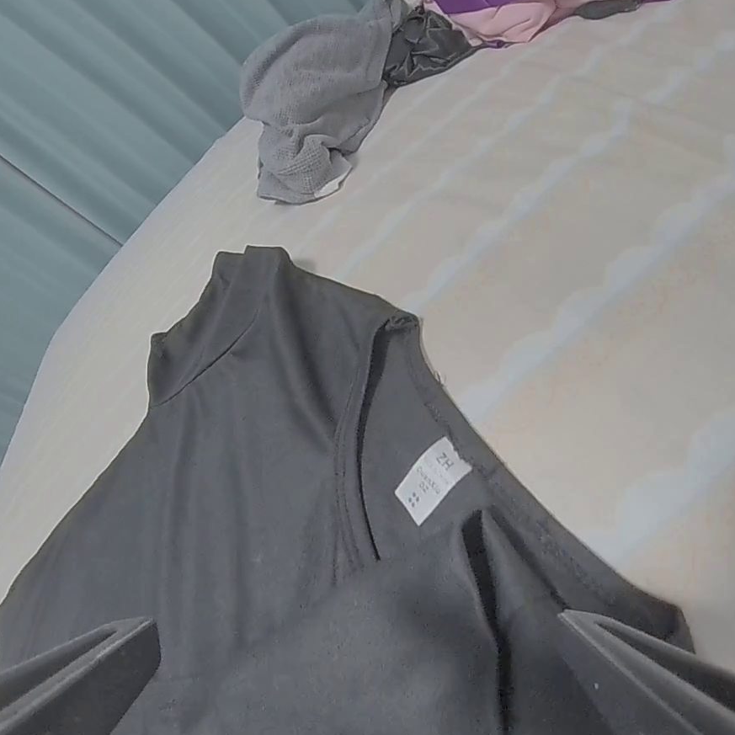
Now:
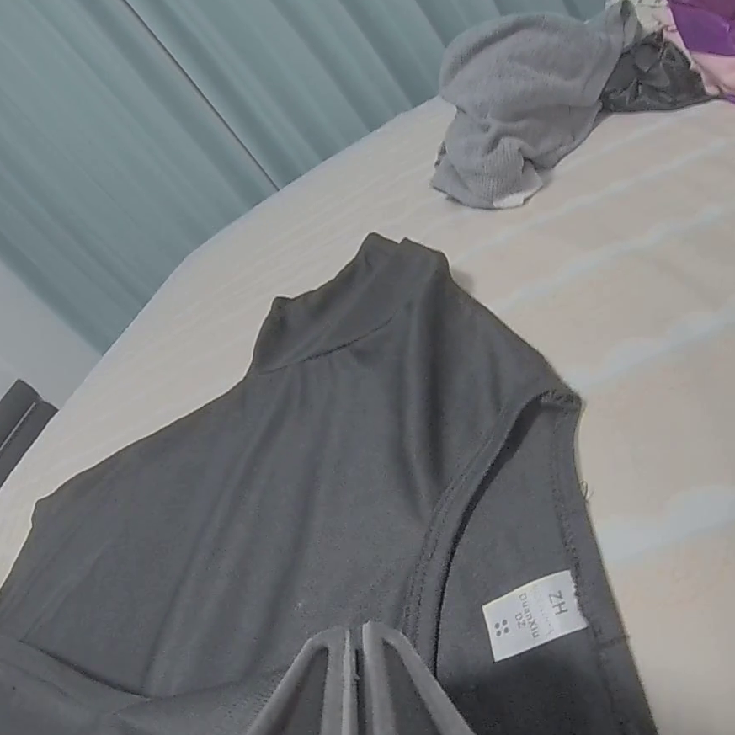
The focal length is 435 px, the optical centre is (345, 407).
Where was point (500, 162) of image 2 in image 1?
[309, 159]
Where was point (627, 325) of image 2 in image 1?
[438, 252]
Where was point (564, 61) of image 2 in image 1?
[343, 56]
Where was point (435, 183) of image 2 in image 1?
[262, 194]
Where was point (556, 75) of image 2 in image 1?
[339, 70]
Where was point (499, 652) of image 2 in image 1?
[418, 516]
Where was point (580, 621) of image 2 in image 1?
[465, 467]
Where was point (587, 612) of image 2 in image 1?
[468, 458]
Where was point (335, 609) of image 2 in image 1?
[286, 549]
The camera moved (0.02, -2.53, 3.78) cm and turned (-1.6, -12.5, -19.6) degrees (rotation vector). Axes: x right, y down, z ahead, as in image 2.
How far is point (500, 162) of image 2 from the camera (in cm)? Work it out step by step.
In image 1: (309, 159)
Lens distortion: too large to triangulate
Estimated depth: about 29.0 cm
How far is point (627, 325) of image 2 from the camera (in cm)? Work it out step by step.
In image 1: (438, 252)
Lens distortion: too large to triangulate
Estimated depth: about 17.4 cm
